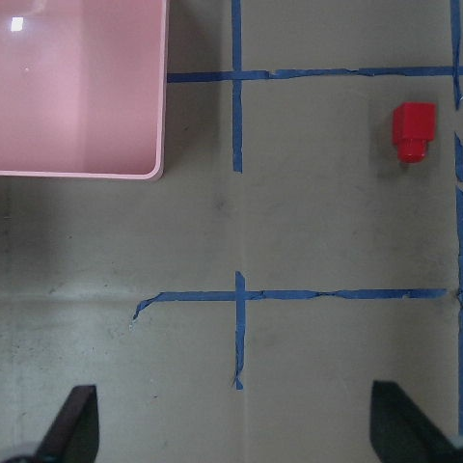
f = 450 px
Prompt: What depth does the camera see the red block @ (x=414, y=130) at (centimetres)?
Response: ~45.0 cm.

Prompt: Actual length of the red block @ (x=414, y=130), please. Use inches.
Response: ~2.4 in.

